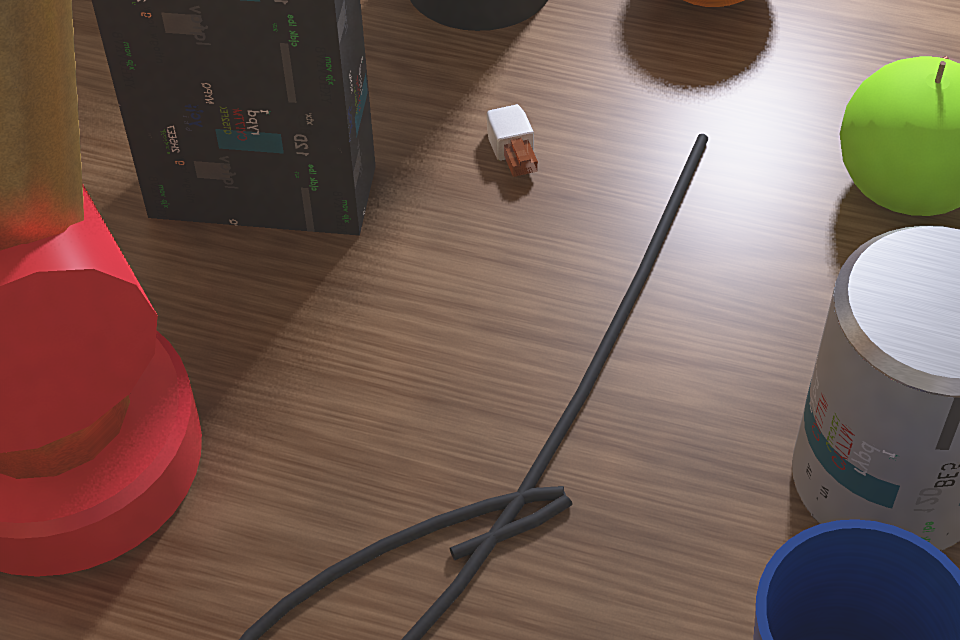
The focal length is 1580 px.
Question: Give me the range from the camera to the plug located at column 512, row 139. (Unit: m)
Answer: 0.717 m.

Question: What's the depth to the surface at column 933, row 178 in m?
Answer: 0.660 m.

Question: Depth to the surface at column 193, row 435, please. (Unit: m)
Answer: 0.608 m.

